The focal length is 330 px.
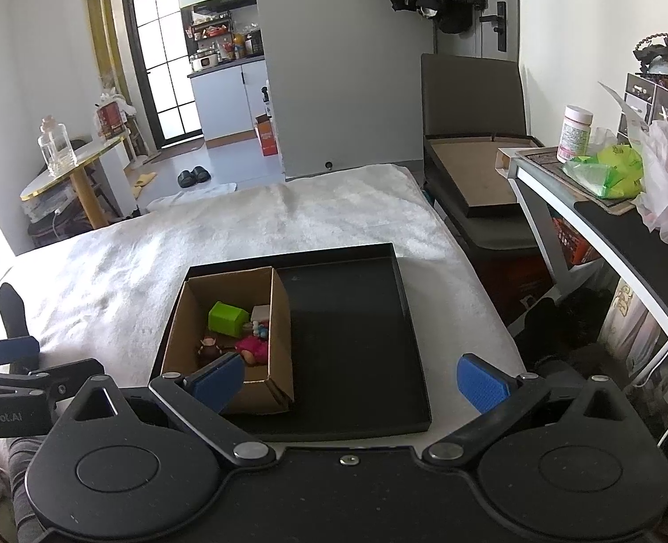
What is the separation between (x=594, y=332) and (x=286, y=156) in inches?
62.12

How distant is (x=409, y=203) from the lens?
2.326 feet

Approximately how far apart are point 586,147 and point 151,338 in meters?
0.741

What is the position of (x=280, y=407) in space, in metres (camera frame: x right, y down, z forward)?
(-0.064, 0.160, 0.364)

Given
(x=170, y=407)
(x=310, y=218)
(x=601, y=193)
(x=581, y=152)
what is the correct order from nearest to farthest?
(x=170, y=407) < (x=601, y=193) < (x=581, y=152) < (x=310, y=218)

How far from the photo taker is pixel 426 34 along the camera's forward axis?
4.241 ft

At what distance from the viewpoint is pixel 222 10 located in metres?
2.092

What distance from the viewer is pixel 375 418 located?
14.52 inches

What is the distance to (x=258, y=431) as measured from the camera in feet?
1.205

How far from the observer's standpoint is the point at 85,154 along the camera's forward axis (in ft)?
2.896

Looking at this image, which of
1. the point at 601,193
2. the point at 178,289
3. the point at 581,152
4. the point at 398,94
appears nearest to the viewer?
the point at 601,193

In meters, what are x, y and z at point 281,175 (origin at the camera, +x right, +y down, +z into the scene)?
(-0.326, -0.584, 1.953)

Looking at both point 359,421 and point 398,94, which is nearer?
point 359,421

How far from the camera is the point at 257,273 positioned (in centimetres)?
46.1

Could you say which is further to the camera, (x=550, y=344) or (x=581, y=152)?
(x=550, y=344)

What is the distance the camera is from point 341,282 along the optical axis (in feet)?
1.800

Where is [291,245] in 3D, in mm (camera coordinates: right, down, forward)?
(-86, -53, 662)

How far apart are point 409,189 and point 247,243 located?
15.35 inches

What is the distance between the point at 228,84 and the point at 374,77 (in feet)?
4.739

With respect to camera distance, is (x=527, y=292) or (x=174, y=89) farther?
(x=174, y=89)

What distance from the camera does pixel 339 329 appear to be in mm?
477

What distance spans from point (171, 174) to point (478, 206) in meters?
2.371

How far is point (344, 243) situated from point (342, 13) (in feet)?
4.243
